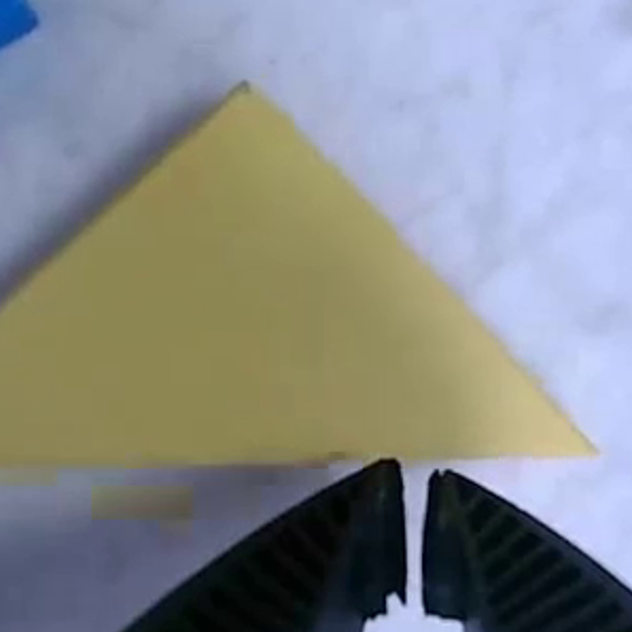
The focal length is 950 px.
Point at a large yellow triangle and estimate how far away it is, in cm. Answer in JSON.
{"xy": [240, 317], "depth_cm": 12.7}
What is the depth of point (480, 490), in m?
0.123
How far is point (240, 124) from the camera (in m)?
0.127
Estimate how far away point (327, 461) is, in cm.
13.2
